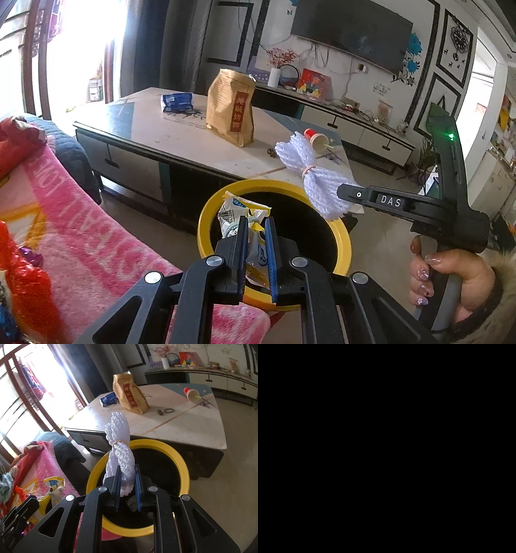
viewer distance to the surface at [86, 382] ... 1422 mm
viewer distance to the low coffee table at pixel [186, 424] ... 413 mm
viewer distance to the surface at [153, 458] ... 328 mm
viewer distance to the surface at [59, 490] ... 139 mm
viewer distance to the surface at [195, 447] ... 342 mm
